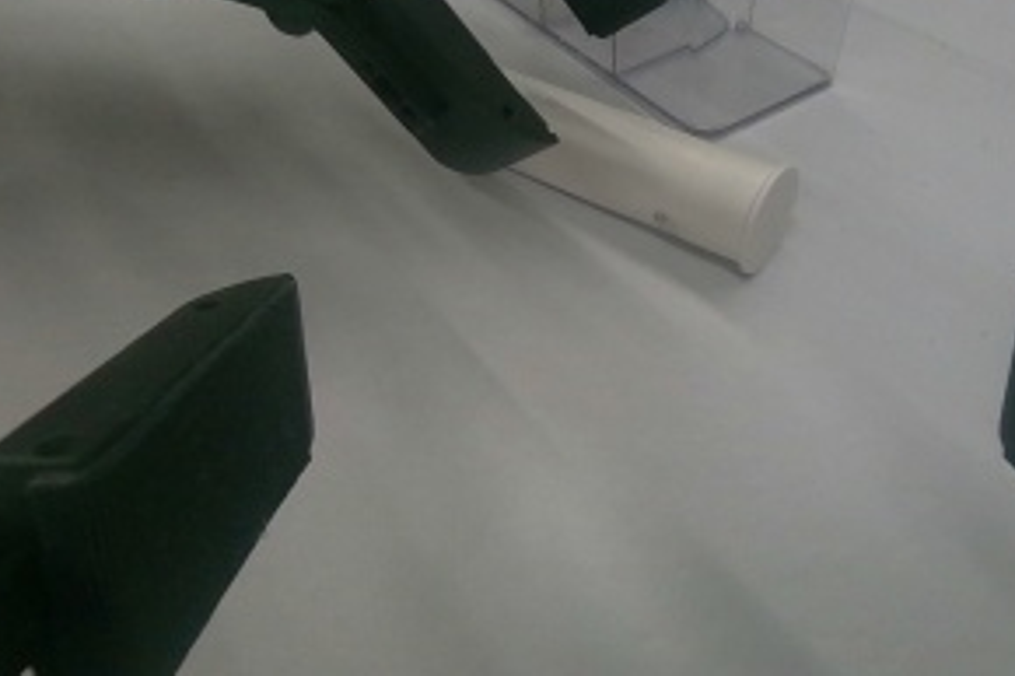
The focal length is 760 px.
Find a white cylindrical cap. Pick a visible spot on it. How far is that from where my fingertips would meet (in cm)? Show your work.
Where the fingertips would meet: pixel (633, 299), depth ≈ 11.2 cm
White cylindrical cap: pixel (705, 194), depth ≈ 17.1 cm
Ahead = object depth − fingertip depth = 17.1 − 11.2 = 5.9 cm
Right of the fingertips ≈ 2.1 cm
Down from the fingertips ≈ -2.0 cm
Straight-line distance = √(ahead² + right² + down²) = √(5.9² + 2.1² + (-2.0)²) = 6.6 cm
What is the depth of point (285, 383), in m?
0.077
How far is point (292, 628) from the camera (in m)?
0.125
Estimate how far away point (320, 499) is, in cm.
14.2
